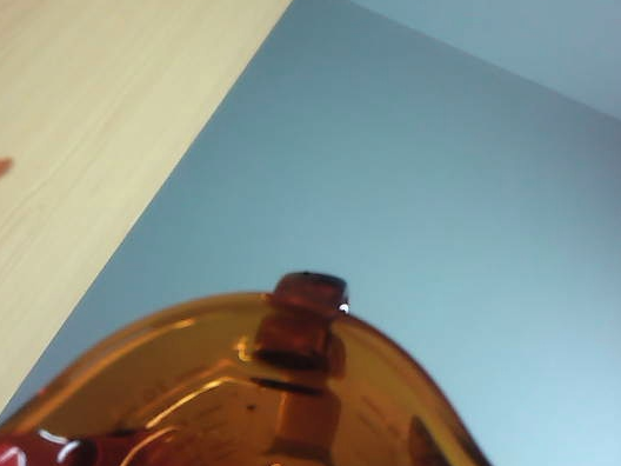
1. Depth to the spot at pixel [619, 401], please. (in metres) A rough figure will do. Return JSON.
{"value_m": 1.65}
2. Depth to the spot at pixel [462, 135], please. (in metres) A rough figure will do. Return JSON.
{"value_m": 2.08}
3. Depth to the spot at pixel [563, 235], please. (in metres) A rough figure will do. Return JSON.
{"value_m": 1.90}
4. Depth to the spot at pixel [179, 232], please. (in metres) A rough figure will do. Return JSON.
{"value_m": 1.78}
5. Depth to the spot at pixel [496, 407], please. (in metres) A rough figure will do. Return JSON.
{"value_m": 1.60}
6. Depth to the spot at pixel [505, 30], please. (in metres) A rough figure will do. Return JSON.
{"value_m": 2.18}
